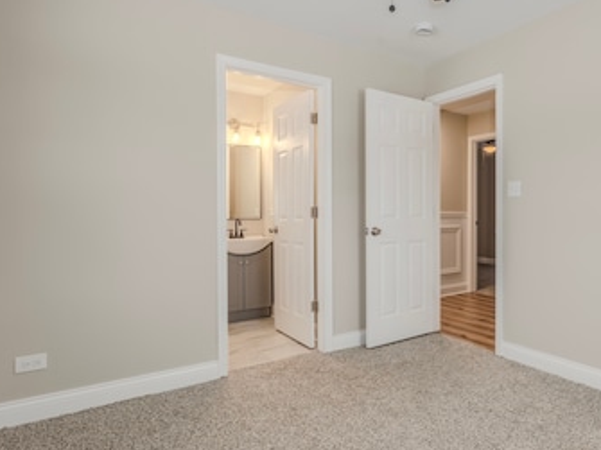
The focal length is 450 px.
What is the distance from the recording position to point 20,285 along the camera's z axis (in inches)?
106

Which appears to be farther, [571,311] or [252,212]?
[252,212]

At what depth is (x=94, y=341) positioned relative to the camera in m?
2.85

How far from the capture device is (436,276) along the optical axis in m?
3.86

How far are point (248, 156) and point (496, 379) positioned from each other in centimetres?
360

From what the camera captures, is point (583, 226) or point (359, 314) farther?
point (359, 314)

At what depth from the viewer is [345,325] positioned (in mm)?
3637

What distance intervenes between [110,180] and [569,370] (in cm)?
309

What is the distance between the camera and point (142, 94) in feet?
9.63

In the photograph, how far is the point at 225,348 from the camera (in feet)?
10.4

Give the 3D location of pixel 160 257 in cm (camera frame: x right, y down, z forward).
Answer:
(-81, 19, 301)

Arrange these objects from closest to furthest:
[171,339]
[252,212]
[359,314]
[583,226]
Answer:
[583,226] → [171,339] → [359,314] → [252,212]

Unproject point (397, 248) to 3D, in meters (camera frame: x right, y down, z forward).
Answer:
(0.85, 0.19, 3.66)

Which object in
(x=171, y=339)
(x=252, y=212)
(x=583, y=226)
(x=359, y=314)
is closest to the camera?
(x=583, y=226)

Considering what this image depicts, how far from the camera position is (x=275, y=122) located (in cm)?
423

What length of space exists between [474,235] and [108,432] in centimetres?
467

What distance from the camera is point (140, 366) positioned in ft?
9.73

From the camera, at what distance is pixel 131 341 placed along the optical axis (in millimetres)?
2943

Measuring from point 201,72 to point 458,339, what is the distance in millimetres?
2858

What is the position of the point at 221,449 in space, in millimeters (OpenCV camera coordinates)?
(-329, 1042, 2226)

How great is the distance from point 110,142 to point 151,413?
155 cm

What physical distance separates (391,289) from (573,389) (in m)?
1.54

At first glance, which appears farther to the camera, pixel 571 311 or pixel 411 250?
pixel 411 250
